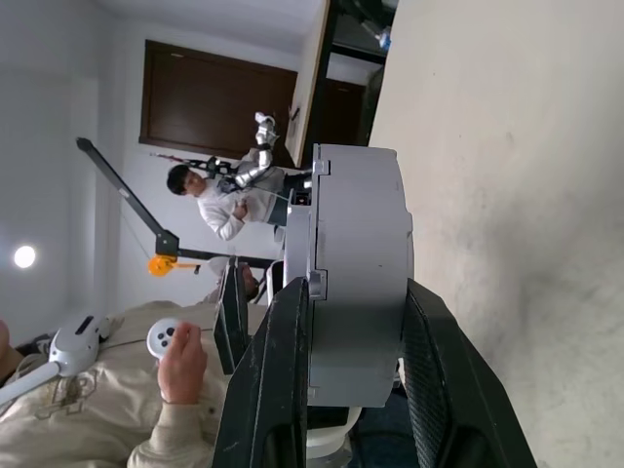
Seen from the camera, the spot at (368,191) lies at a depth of 104 mm.
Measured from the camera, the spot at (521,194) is 223 mm away.
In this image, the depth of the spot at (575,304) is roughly 179 mm.
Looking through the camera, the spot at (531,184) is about 215 mm away.
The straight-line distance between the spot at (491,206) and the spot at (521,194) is 27 mm.
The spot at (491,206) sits 249 mm from the camera.
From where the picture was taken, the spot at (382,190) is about 105 mm away.
